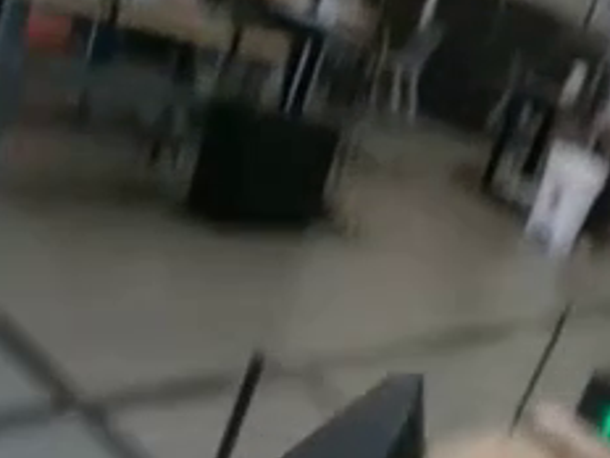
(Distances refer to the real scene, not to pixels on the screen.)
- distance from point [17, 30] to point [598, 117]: 3.10m
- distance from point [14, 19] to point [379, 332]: 1.89m
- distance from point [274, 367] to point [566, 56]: 2.95m
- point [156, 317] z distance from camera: 3.05m
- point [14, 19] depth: 3.64m
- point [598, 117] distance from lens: 4.88m
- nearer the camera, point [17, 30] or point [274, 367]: point [274, 367]
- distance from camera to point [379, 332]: 3.48m
